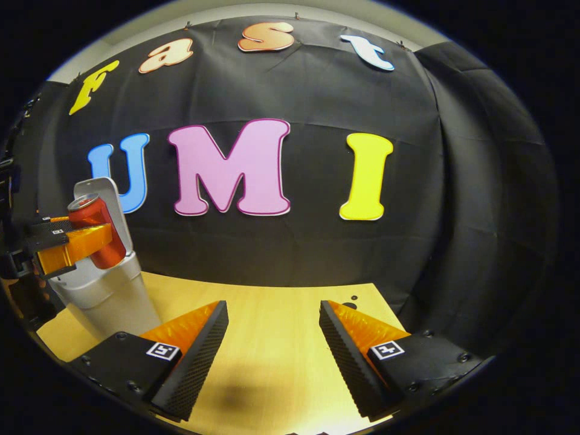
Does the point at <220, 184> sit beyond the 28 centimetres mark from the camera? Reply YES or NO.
YES
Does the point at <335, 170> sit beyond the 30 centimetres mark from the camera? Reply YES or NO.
YES
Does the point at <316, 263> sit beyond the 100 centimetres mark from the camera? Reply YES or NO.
NO
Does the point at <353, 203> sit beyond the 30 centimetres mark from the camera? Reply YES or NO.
YES
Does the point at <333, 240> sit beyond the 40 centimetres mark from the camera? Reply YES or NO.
YES
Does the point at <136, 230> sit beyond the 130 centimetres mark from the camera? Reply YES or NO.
NO
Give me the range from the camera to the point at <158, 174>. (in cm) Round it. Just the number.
48
